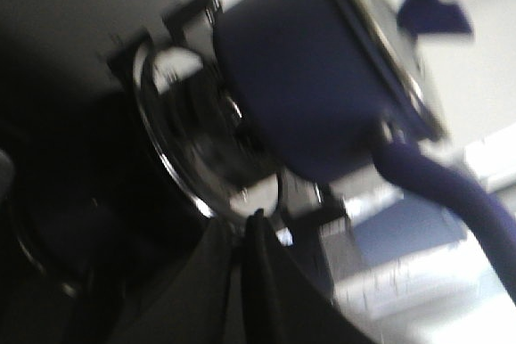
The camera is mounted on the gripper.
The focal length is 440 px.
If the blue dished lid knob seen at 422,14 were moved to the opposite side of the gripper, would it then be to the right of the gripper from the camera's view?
no

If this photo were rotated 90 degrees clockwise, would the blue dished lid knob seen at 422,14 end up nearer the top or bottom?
bottom

